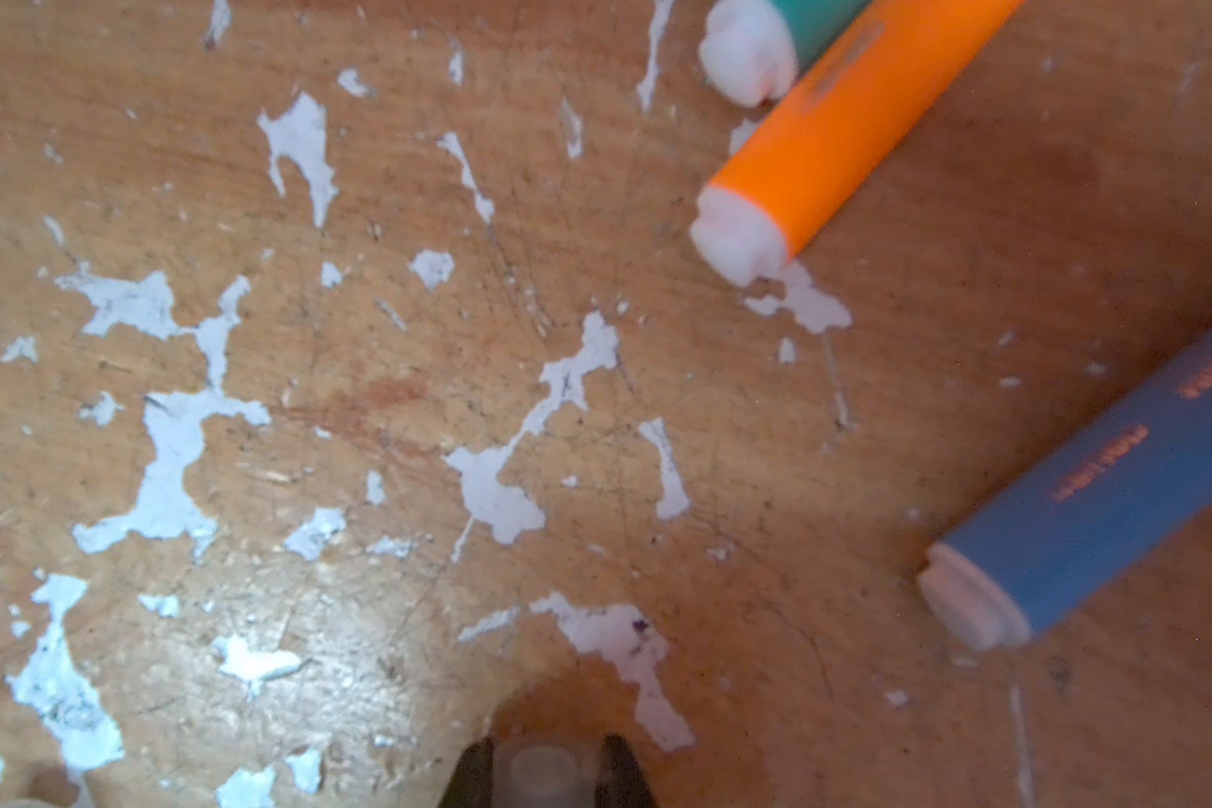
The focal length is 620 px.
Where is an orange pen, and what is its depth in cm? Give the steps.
Pixel: (906, 49)
Edges: (855, 20), (939, 95)
Apparent span = √((939 − 855)² + (95 − 20)²) = 113 px
Real span ≈ 1.5 cm
Depth = focal length × real span / apparent span = 620 × 1.5 / 113 = 8.2 cm
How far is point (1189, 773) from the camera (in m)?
0.092
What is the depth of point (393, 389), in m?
0.098
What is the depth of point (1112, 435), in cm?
8.4
